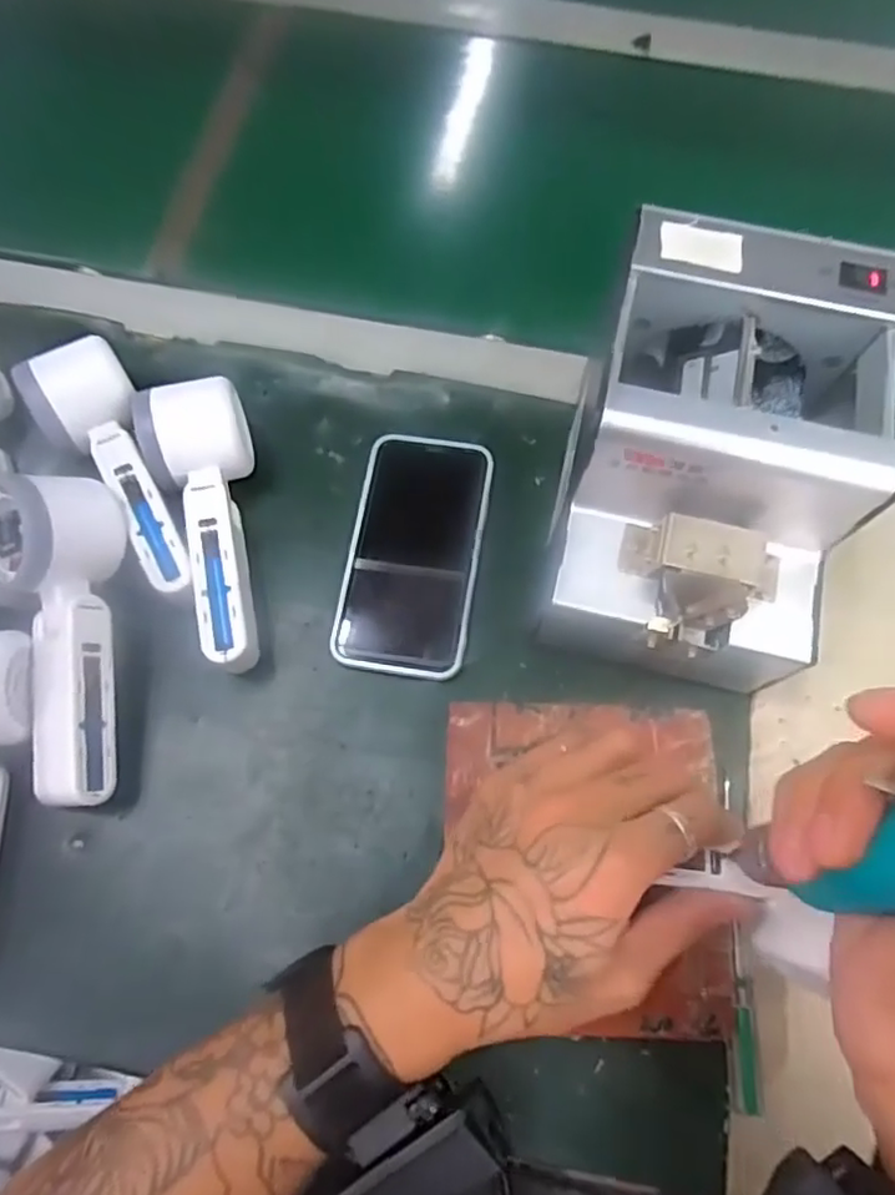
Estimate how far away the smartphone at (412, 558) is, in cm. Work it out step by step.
Opposite edges: (431, 438), (392, 674)
Physical size across the view ~ 13.9 cm
Apparent size = sqrt((431 - 392)**2 + (674 - 438)**2) = 239 px
Focal length ~ 740 px
Depth = focal length * physical size / apparent size = 740 * 13.9 / 239 = 43.0 cm
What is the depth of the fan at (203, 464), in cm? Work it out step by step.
Opposite edges: (171, 383), (257, 663)
Physical size across the view ~ 16.1 cm
Apparent size = sqrt((257 - 171)**2 + (663 - 383)**2) = 293 px
Depth = focal length * physical size / apparent size = 740 * 16.1 / 293 = 40.7 cm
